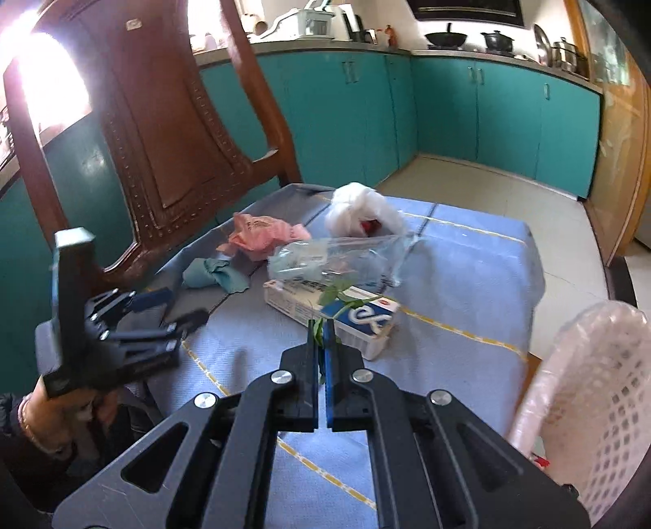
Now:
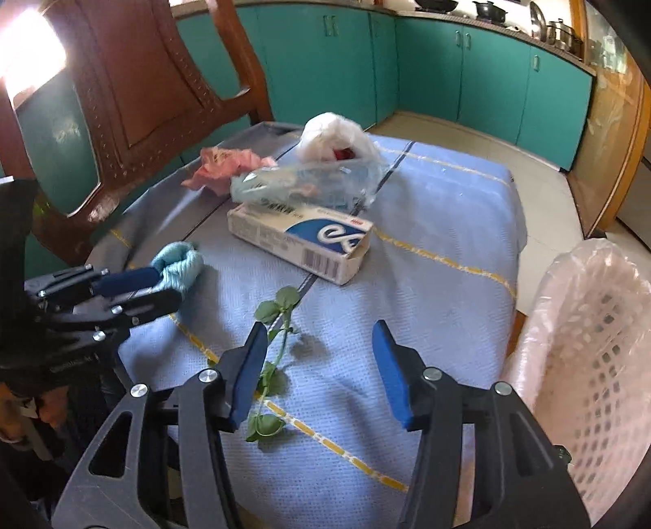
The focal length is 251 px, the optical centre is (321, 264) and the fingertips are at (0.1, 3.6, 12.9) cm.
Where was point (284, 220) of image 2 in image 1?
[317, 297]
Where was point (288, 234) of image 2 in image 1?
[322, 314]
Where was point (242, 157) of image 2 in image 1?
[275, 230]
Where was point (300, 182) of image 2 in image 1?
[332, 260]
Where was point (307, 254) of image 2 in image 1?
[339, 332]
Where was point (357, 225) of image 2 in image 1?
[384, 305]
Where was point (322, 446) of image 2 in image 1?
[347, 495]
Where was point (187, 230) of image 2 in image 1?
[223, 295]
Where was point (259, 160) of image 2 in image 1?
[291, 228]
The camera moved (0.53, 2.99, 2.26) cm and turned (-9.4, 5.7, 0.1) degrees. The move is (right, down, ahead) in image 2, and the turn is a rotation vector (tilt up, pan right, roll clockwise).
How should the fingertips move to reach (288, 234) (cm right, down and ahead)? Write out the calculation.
Match in image 1: (322, 314)
Lens distortion: small
Without the rotation = (322, 314) rotated by (9.4, -5.7, -0.1) degrees = (297, 272)
Shift in y = 272 - 234 = 38 px
Pixels from centre = 272 - 264 = 8 px
Depth = (focal length * move down - pixels from centre * move ahead) / shift = (251 * 2.99 - 8 * 2.26) / 38 = (750.49 - 18.08) / 38 = 732.41 / 38 = 19.3 cm
Right of the camera = (x - centre x) * depth / focal length = (288 - 321) * 19.3 / 251 = -2.5 cm
Down from the camera = (y - centre y) * depth / focal length = (234 - 264) * 19.3 / 251 = -2.3 cm
From the fingertips = (right, down, depth) - fingertips = (-2.5, -2.3, 19.3) - (0.1, 3.6, 12.9) = (-2.6, -5.9, 6.4) cm
Between the fingers? no
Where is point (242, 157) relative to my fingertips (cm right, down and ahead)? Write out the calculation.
Match in image 1: (275, 230)
Lens distortion: too large to triangulate
Depth: about 24.0 cm
Right of the camera: about -8.4 cm
Down from the camera: about -11.3 cm
From the fingertips = (right, down, depth) - fingertips = (-8.4, -11.3, 24.0) - (0.1, 3.6, 12.9) = (-8.5, -14.9, 11.1) cm
Between the fingers? no
